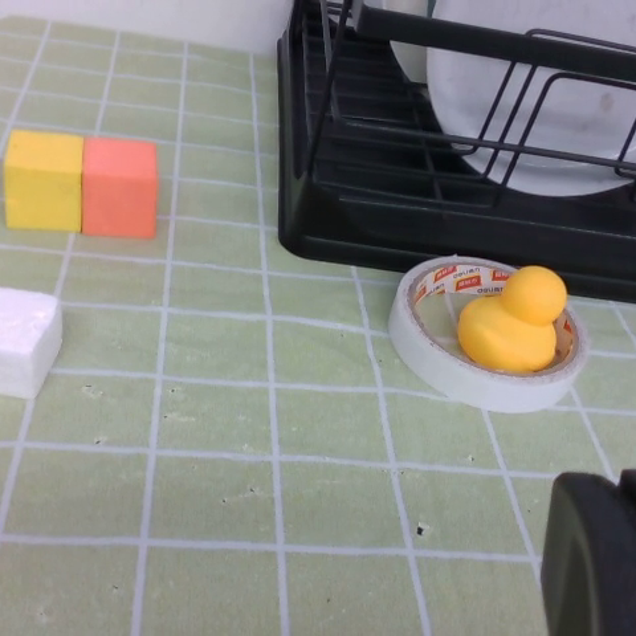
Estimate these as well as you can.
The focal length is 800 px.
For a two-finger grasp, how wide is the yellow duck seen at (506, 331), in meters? 0.044 meters
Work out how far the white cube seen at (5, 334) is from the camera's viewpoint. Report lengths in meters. 0.323 meters
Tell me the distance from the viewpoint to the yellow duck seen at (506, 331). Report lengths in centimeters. 39.0 centimeters
